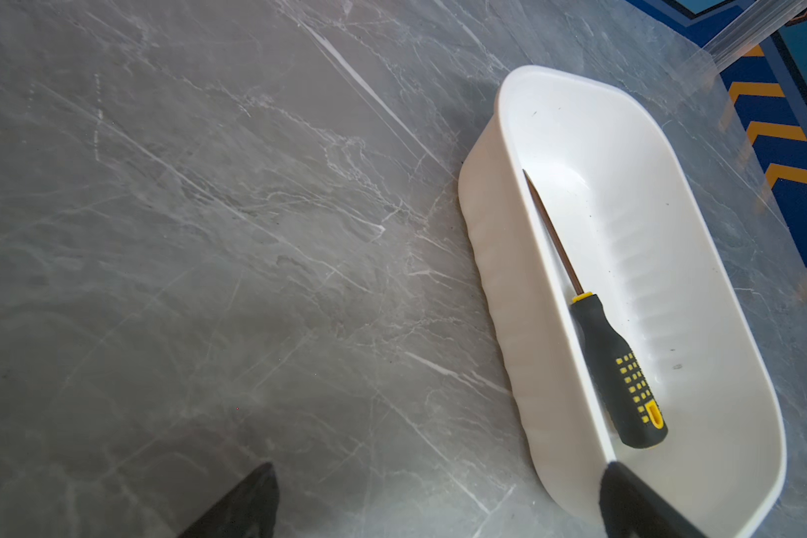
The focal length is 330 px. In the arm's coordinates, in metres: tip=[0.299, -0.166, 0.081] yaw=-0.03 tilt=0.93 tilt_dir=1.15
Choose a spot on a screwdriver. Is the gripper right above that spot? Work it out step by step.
Screwdriver: pixel (624, 391)
Where the gripper would land: (371, 466)
Gap right in the picture: about 0.148 m
Gap up in the picture: about 0.033 m
Picture right, in the arm's axes = (cos(yaw), sin(yaw)) = (cos(-0.03), sin(-0.03)) = (1.000, -0.030)
Picture up, in the arm's axes = (-sin(yaw), cos(yaw)) = (0.030, 1.000)
Move = gap right * picture right + gap up * picture up = 0.148 * (1.000, -0.030) + 0.033 * (0.030, 1.000) = (0.149, 0.029) m
Goal = tip + move = (0.299, -0.166) + (0.149, 0.029) = (0.448, -0.137) m
Distance to move = sqrt(0.149^2 + 0.029^2) = 0.152 m
Lined up (within 0.02 m)? 0.152 >= 0.02, so no
